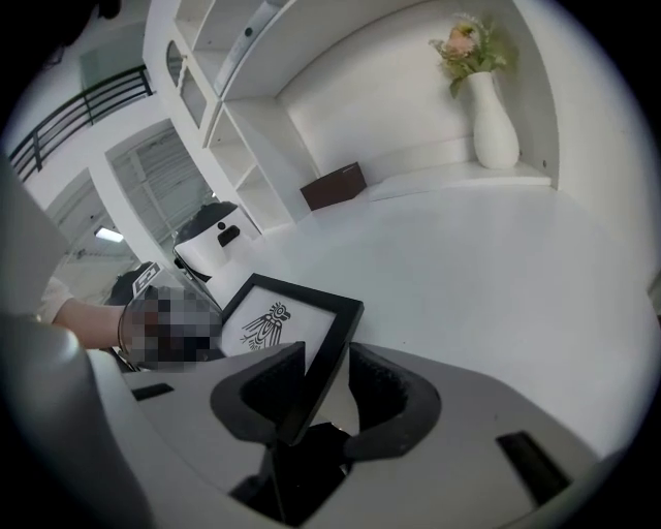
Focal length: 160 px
The distance from the camera to the surface at (432, 197) comes out to 10 inches.
Between the surface at (257, 193) and the surface at (219, 324), the distance is 28 inches.
Along the camera's viewing axis, the surface at (335, 322) is 5 inches out.
Looking at the surface at (257, 193) and the surface at (333, 287), what sits nearer the lens is the surface at (333, 287).
From the viewpoint of this photo, the surface at (469, 271) is 5 inches away.
